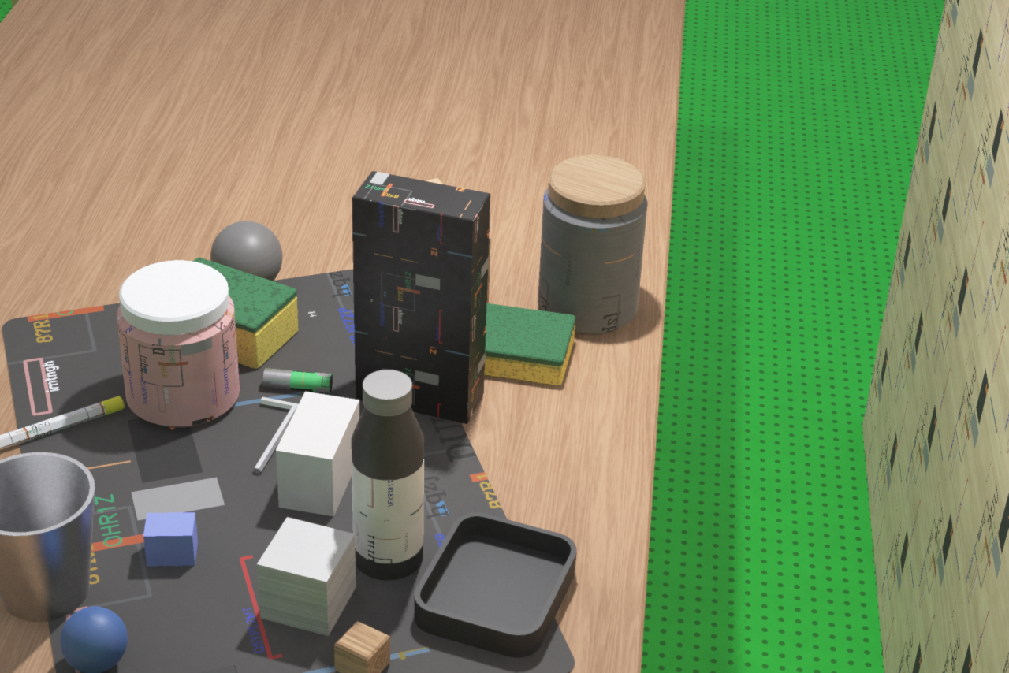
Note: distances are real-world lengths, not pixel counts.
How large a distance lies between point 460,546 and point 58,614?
0.26 m

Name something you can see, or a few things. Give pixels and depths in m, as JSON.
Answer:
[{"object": "hex key", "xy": [278, 433], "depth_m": 1.247}, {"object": "cup", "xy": [53, 553], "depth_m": 1.058}]

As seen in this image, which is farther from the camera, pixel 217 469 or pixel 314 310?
pixel 314 310

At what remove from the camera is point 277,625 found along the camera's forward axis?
3.610 feet

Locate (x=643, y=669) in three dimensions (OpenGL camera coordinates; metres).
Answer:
(0.159, -0.380, -2.002)

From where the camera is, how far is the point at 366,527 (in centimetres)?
111.5

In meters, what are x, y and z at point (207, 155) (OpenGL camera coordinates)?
(-0.266, 0.162, -1.576)

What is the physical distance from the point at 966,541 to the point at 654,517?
0.65 meters

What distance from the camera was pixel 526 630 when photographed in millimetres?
1076

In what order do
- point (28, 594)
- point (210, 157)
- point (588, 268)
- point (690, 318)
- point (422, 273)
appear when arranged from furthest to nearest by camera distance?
1. point (690, 318)
2. point (210, 157)
3. point (588, 268)
4. point (422, 273)
5. point (28, 594)

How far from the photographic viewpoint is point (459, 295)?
3.963 feet

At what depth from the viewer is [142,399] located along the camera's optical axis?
48.94 inches

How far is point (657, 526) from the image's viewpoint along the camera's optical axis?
7.227 feet

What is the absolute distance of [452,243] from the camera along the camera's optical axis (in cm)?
118.5

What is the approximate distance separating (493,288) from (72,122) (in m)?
0.46

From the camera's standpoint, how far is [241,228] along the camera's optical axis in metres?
1.37

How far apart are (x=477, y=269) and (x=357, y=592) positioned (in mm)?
237

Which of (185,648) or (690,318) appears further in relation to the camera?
(690,318)
